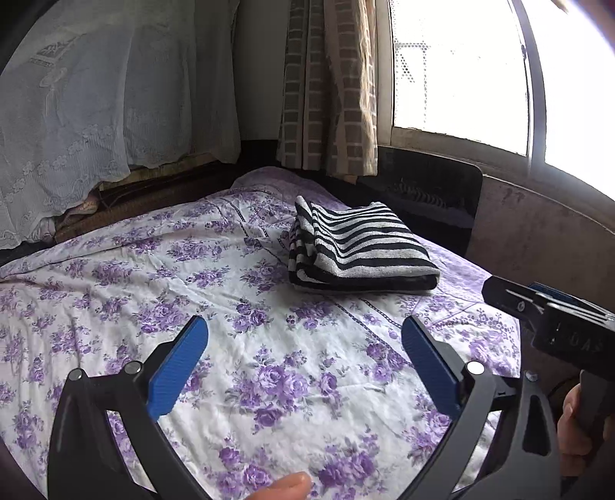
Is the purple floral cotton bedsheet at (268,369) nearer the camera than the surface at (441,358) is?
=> no
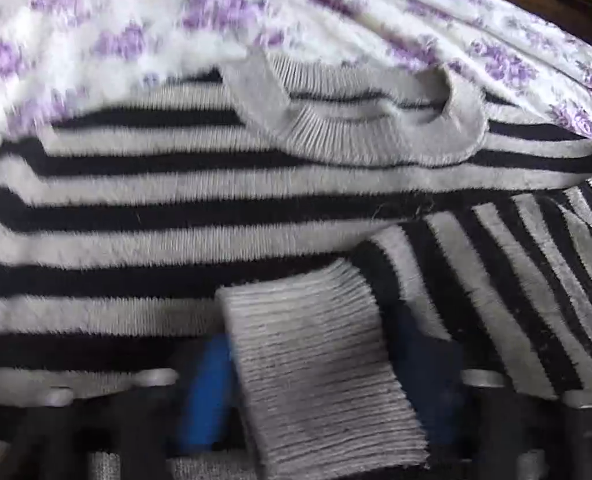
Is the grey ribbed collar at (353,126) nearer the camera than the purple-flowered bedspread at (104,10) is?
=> yes
